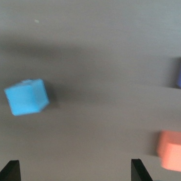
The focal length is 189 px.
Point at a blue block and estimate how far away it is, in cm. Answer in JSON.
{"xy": [27, 97], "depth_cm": 37.8}
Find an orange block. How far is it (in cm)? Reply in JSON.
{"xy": [179, 151], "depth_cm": 37.4}
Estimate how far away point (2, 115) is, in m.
0.485
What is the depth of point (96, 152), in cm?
47.3
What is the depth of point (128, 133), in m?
0.443
